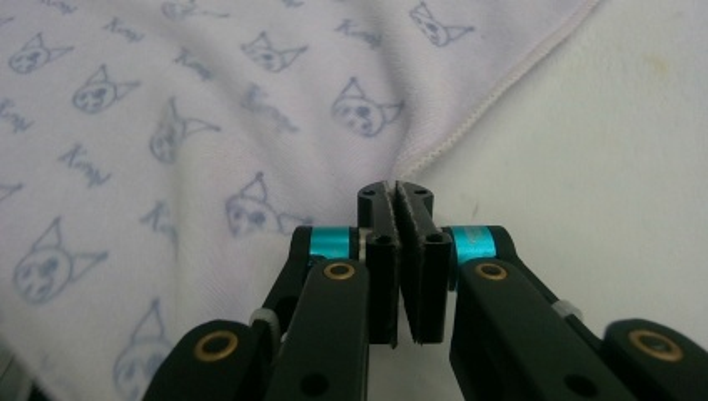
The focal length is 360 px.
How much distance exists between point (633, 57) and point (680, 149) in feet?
0.14

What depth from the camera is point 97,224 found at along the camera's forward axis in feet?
0.43

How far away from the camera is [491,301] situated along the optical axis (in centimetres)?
6.3

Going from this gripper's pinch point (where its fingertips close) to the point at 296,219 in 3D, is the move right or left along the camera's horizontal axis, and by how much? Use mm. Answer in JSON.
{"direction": "left", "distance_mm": 26}

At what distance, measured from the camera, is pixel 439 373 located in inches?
3.28

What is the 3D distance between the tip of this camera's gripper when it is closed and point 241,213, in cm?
4.5

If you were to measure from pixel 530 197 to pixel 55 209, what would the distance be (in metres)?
0.17

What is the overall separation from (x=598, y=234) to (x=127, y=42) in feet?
0.70

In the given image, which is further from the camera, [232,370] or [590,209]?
[590,209]

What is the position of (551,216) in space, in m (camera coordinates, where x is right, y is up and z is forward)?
(0.062, -0.005, 0.113)

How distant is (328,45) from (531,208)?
0.365 feet

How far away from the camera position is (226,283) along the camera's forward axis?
3.88 inches

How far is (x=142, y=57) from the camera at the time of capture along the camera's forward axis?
16.8cm

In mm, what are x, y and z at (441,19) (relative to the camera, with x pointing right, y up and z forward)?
(40, 81, 161)

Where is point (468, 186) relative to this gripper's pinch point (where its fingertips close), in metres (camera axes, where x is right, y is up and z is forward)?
(0.030, 0.013, 0.009)

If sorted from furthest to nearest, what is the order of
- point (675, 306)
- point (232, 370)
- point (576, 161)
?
point (576, 161), point (675, 306), point (232, 370)

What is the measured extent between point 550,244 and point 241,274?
9.1 centimetres

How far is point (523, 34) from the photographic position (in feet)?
0.50

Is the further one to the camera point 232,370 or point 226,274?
point 226,274

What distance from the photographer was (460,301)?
0.07m

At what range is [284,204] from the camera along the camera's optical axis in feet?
0.38

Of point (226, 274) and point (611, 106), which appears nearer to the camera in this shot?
point (226, 274)

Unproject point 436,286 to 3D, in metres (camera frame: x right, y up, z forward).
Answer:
(0.018, -0.018, 0.077)

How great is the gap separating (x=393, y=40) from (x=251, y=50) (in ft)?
0.21

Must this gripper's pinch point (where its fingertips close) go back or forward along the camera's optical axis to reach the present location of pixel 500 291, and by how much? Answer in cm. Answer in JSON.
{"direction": "back", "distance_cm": 4.8}

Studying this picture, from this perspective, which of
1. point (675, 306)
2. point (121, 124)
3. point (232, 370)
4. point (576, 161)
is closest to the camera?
point (232, 370)

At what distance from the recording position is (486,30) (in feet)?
0.51
